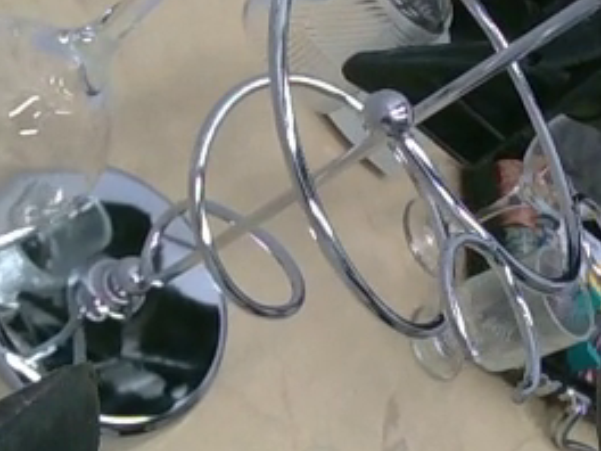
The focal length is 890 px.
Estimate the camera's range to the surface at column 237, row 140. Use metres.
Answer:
About 0.585 m
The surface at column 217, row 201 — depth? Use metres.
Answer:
About 0.545 m
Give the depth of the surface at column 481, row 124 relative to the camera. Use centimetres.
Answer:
About 40.4 cm
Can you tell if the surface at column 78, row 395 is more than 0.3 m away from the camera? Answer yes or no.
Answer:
No
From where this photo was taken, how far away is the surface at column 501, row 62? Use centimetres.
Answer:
About 36.3 cm
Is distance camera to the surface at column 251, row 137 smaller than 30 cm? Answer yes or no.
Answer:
No
